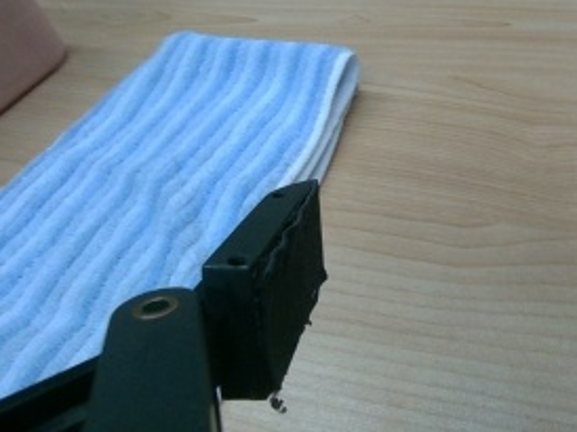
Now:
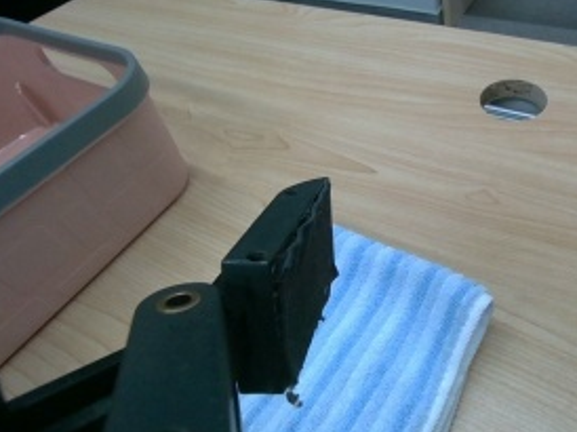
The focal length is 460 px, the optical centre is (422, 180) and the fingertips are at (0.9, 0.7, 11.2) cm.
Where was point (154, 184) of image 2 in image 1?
[27, 45]
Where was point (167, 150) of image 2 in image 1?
[35, 12]
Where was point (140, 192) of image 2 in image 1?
[11, 50]
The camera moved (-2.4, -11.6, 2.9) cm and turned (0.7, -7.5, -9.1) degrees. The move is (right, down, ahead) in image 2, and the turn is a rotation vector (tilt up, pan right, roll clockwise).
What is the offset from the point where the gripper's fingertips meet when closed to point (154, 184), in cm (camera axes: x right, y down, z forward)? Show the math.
Same point in image 1: (27, 45)
Lens distortion: small
Corrected for the turn = (27, 45) rotated by (-0.7, 7.5, 9.1) degrees = (145, 13)
Parallax in y = 13 - 184 = -171 px
Pixels from centre = 13 - 180 = -167 px
Depth = (focal length × move down - pixels from centre × move ahead) / parallax = (460 × (-11.6) - (-167) × 2.9) / (-171) = (-5336 - (-484.3)) / (-171) = -4851.7 / (-171) = 28.4 cm
Right of the camera ≈ -16.7 cm
Down from the camera ≈ 0.2 cm
Offset = (right, down, depth) - fingertips = (-16.7, 0.2, 28.4) - (0.9, 0.7, 11.2) = (-17.6, -0.5, 17.2) cm
If I closed now, would that point be between the fingertips? no
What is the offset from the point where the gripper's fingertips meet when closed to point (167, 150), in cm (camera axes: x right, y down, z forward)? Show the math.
Same point in image 1: (35, 12)
Lens distortion: small
Corrected for the turn = (35, 12) rotated by (-0.7, 7.5, 9.1) degrees = (156, -16)
Parallax in y = -16 - 150 = -166 px
Pixels from centre = -16 - 180 = -196 px
Depth = (focal length × move down - pixels from centre × move ahead) / parallax = (460 × (-11.6) - (-196) × 2.9) / (-166) = (-5336 - (-568.4)) / (-166) = -4767.6 / (-166) = 28.7 cm
Right of the camera ≈ -16.1 cm
Down from the camera ≈ -1.9 cm
Offset = (right, down, depth) - fingertips = (-16.1, -1.9, 28.7) - (0.9, 0.7, 11.2) = (-17.0, -2.6, 17.5) cm
If I closed now, would that point be between the fingertips? no
